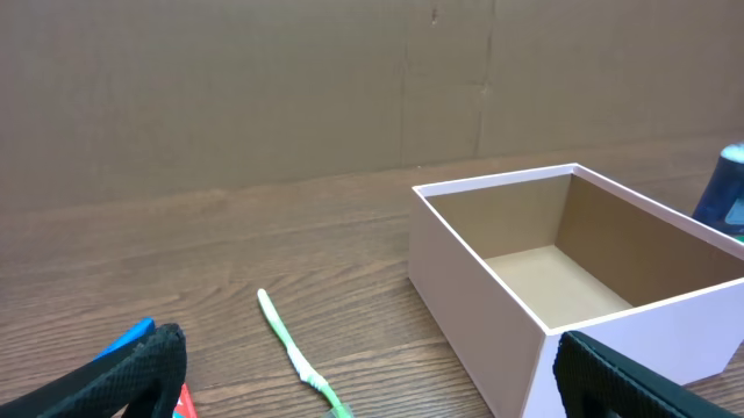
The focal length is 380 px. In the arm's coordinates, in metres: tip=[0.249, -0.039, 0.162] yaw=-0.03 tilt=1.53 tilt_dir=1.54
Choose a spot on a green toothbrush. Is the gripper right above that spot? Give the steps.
Green toothbrush: pixel (295, 355)
Going straight down, the gripper lands: below the image
Error right in the image ≈ -0.060 m
Error up in the image ≈ 0.137 m
Image right, in the arm's axes = (cos(yaw), sin(yaw)) = (cos(-0.03), sin(-0.03)) = (1.000, -0.030)
Image up, in the arm's axes = (-sin(yaw), cos(yaw)) = (0.030, 1.000)
Move = error right × image right + error up × image up = -0.060 × (1.000, -0.030) + 0.137 × (0.030, 1.000) = (-0.056, 0.139) m
Goal = tip + move = (0.249, -0.039) + (-0.056, 0.139) = (0.193, 0.100) m
Distance to move = √((-0.056)² + 0.139²) = 0.150 m
Lined up (within 0.02 m)? 0.150 ≥ 0.02, so no
